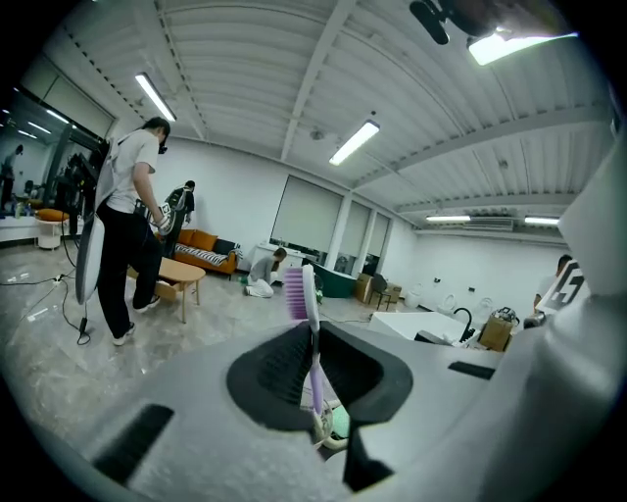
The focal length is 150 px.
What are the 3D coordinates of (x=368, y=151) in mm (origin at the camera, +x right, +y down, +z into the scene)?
(999, -1802, 2300)

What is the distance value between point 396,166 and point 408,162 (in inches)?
11.08

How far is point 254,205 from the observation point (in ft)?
10.676

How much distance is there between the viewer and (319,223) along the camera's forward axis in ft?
12.741

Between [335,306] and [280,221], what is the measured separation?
233.4cm

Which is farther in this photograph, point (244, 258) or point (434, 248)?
point (434, 248)

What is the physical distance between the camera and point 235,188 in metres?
3.055

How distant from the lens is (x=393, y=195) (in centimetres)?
365.4

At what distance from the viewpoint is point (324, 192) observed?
3.835m

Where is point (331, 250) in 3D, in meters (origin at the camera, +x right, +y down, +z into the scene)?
(0.486, -0.005, 3.992)

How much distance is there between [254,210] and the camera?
326.4cm

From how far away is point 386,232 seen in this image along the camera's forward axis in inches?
180.01

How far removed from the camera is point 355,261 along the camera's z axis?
4406 mm

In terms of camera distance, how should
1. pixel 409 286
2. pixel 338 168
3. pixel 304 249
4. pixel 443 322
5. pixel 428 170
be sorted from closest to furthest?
pixel 443 322 → pixel 428 170 → pixel 338 168 → pixel 304 249 → pixel 409 286

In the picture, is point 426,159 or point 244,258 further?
point 244,258

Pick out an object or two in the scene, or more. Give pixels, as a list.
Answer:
- purple toothbrush [311, 298]
- person [126, 226]

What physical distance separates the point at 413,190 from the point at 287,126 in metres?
3.086

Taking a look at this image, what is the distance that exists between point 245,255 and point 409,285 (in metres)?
5.388
